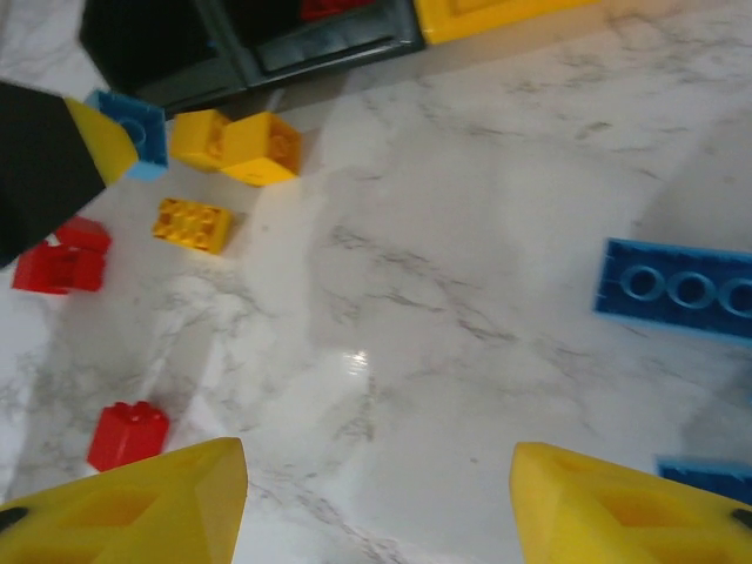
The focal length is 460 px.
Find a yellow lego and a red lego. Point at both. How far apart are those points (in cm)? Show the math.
Yellow lego: at (189, 223), depth ≈ 31.6 cm
Red lego: at (132, 431), depth ≈ 29.5 cm
Offset across the image ≈ 13.9 cm
Depth offset = 31.6 − 29.5 = 2.1 cm
Distance = √(offset across the image² + depth offset²) = √(13.9² + 2.1²) = 14.1 cm
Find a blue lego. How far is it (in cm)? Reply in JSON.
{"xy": [139, 118], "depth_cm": 21.7}
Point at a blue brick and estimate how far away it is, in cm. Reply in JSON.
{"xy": [724, 478], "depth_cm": 15.7}
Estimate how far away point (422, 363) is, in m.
0.24
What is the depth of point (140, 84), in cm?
33.8
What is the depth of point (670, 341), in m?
0.19
